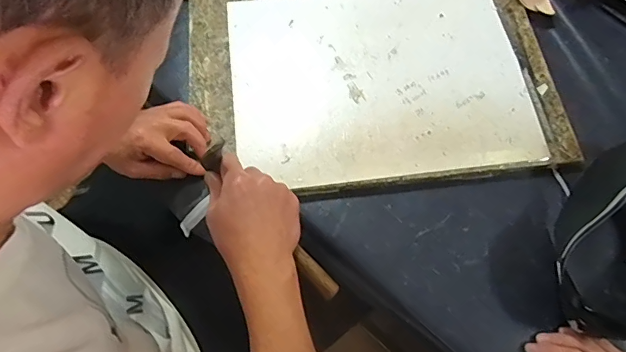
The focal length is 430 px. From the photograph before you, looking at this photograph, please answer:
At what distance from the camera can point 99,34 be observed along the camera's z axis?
0.638 ft

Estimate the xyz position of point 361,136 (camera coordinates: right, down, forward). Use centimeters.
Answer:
(6.1, -5.1, 53.9)

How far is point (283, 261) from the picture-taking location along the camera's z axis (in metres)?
0.395

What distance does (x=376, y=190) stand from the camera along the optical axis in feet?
1.724

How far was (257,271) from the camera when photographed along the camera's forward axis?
0.383 m

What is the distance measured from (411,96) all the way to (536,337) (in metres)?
0.311

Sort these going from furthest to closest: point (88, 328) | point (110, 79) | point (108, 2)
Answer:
point (88, 328)
point (110, 79)
point (108, 2)

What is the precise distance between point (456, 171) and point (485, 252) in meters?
0.100

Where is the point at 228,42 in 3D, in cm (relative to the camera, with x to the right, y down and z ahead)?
(-11.5, -18.3, 58.0)

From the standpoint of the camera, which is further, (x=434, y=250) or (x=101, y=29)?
(x=434, y=250)

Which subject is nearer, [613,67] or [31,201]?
[31,201]

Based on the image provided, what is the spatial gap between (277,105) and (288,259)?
228 mm

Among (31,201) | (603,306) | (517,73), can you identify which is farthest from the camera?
(517,73)

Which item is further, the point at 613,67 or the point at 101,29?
the point at 613,67

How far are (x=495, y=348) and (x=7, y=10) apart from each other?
50.8 centimetres

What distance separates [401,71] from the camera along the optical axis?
0.568 metres

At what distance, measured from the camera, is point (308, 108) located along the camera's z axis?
55.2 cm

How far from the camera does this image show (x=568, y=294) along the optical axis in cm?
49.5

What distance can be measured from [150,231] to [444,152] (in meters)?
0.441

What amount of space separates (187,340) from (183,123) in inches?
11.55

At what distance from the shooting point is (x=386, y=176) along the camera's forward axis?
0.523 m

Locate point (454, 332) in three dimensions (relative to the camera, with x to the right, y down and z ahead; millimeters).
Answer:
(154, 169, 481)

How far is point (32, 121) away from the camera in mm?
195
